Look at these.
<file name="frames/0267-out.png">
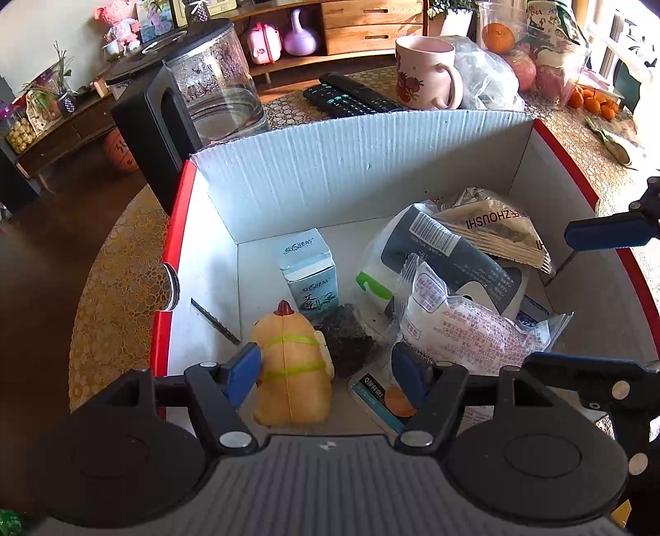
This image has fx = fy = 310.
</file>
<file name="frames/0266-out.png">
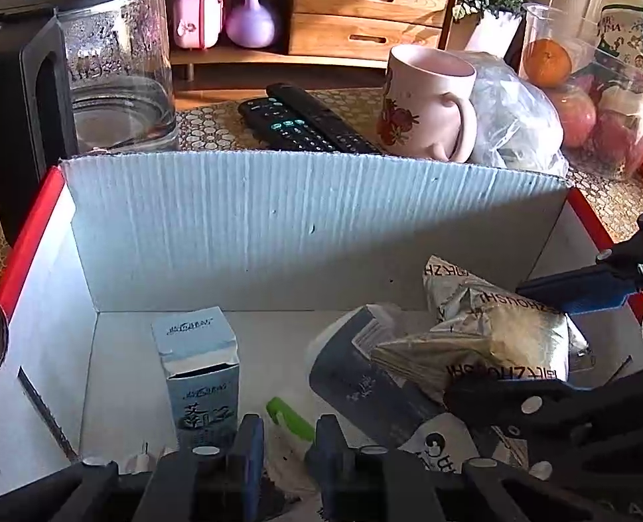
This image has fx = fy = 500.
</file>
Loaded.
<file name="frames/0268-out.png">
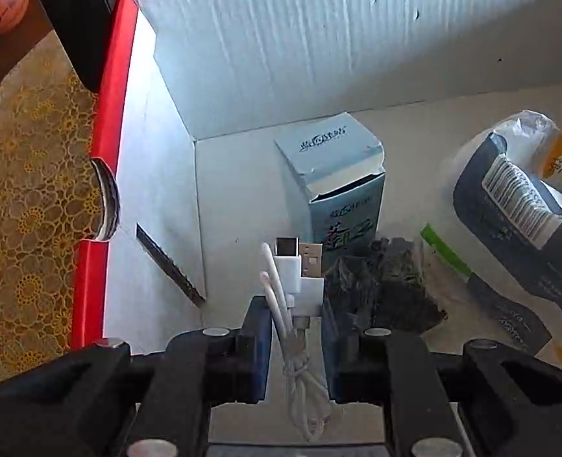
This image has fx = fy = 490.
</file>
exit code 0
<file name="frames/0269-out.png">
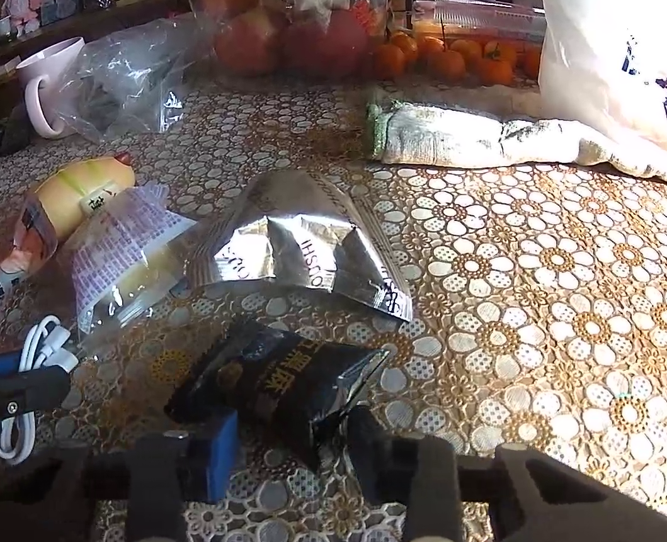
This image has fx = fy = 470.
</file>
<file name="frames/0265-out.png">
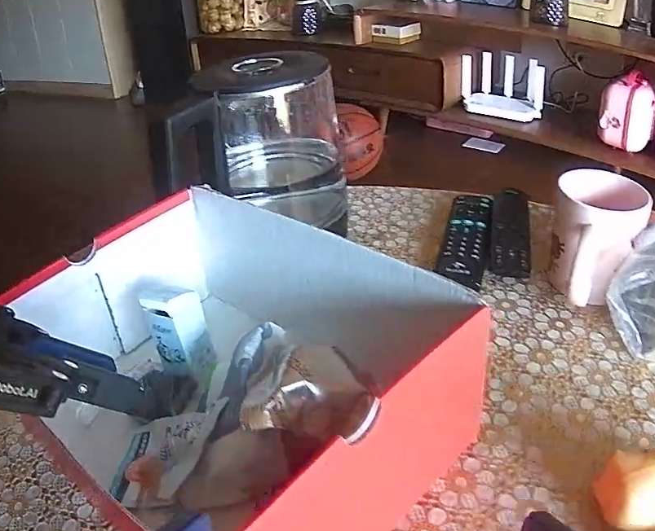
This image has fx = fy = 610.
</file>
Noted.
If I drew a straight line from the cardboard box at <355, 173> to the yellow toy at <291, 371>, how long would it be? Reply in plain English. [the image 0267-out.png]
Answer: Just about 0.158 meters.
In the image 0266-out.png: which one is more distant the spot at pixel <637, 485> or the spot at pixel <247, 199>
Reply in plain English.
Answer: Farther: the spot at pixel <247, 199>
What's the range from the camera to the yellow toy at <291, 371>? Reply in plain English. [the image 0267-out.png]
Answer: It's about 0.146 meters away.
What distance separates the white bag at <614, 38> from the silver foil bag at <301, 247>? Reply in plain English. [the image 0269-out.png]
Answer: Estimated: 0.269 meters.
